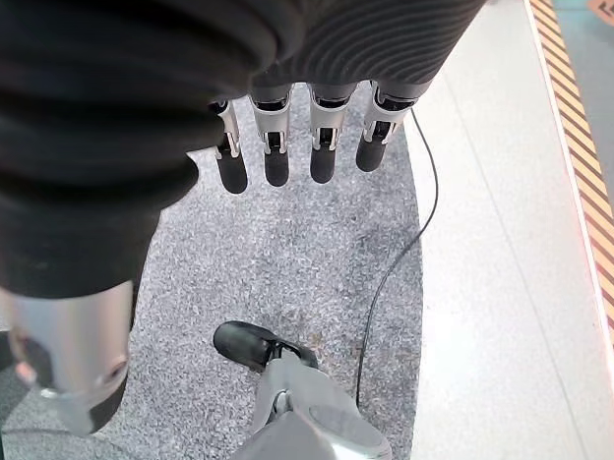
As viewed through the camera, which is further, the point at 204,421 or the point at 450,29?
the point at 204,421

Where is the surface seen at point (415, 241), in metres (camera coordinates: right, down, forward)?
(0.248, 0.027, 0.710)

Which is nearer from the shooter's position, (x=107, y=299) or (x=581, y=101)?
(x=107, y=299)

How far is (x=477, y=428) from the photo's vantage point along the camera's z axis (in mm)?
590

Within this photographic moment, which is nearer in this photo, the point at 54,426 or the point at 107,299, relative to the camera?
the point at 107,299

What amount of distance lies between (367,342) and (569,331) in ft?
1.497

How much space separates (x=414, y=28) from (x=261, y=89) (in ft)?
0.205

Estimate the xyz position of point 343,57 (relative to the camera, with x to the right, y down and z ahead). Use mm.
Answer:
(11, -53, 99)

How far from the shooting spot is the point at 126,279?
6.2 centimetres

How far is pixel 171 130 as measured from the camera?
0.054m

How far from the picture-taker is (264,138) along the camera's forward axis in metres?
0.163

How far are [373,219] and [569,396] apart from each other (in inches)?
21.09

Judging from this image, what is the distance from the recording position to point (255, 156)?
2.372ft

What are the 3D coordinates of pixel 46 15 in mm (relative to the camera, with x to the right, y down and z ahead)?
(-32, -26, 37)

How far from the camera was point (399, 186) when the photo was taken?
0.753 m

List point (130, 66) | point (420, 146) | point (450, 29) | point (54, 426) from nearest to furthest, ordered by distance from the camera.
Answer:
point (130, 66) → point (450, 29) → point (54, 426) → point (420, 146)

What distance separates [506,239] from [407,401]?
1.472 ft

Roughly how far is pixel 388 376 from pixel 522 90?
0.906m

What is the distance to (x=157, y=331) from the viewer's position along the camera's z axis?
0.561m

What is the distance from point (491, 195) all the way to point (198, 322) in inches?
29.56

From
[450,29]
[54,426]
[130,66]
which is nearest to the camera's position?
[130,66]

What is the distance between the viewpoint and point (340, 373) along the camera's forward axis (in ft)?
1.915

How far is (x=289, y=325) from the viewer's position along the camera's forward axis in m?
0.603
